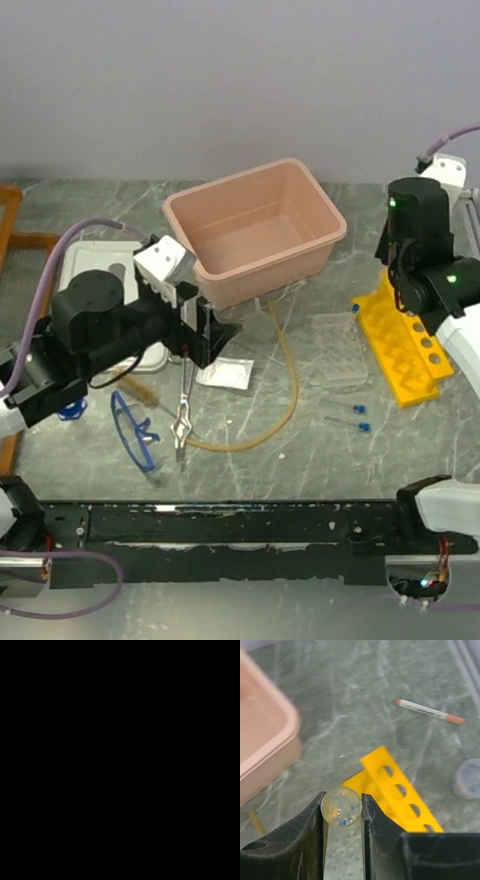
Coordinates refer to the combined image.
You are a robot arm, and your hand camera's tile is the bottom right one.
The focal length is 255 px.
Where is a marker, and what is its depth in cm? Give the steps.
Pixel: (428, 711)
Edges: (396, 701), (463, 722)
Apparent size = √((463 − 396)² + (722 − 701)²) = 70 px
Physical size ≈ 12.4 cm
Distance from the camera = focal length × physical size / apparent size = 255 × 12.4 / 70 = 45.2 cm
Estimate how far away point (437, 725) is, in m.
0.459
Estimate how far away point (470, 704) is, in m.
0.468
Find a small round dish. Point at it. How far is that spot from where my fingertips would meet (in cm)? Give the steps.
Where the fingertips would meet: pixel (346, 800), depth ≈ 14.9 cm
Small round dish: pixel (475, 778), depth ≈ 39.0 cm
Ahead = object depth − fingertip depth = 39.0 − 14.9 = 24.1 cm
Right of the fingertips ≈ 19.0 cm
Down from the fingertips ≈ -0.3 cm
Straight-line distance = √(ahead² + right² + down²) = √(24.1² + 19.0² + (-0.3)²) = 30.7 cm
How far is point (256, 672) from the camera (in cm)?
33.0
